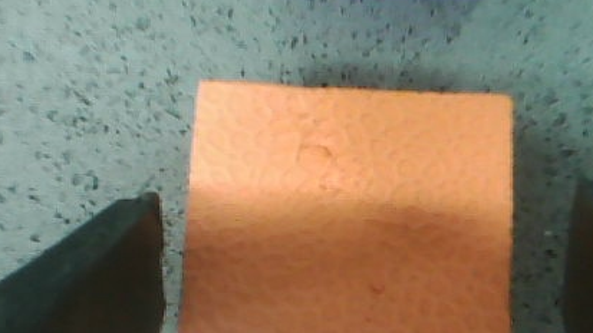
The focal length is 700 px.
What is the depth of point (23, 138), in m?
0.189
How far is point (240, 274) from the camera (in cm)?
12.5
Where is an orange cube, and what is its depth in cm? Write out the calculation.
Pixel: (348, 259)
Edge pixels: (185, 248), (508, 264)
Span in the image = sqrt((508 - 185)^2 + (264 - 248)^2) = 323 px
Actual span ≈ 5.8 cm
Depth = focal length * actual span / span in the image = 700 * 5.8 / 323 = 12.6 cm
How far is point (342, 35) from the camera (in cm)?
19.8
